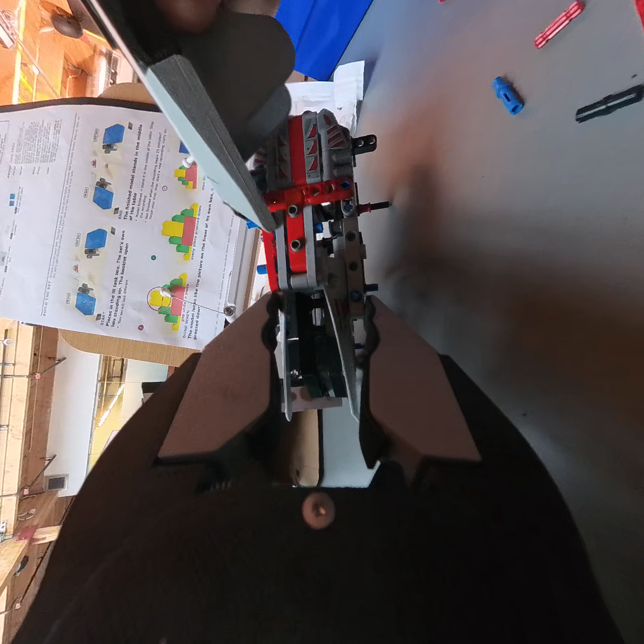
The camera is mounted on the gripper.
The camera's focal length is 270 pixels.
<question>Could you figure out which of the grey table located at (522, 278) and point (18, 130) is farther away?</question>
<answer>point (18, 130)</answer>
<question>Could you figure out which of the blue pin located at (507, 96) and point (211, 147) is farther away?</question>
<answer>blue pin located at (507, 96)</answer>
<question>Could you figure out which of the instruction sheet located at (104, 226) and the black axle located at (609, 103) is farther away?</question>
<answer>instruction sheet</answer>
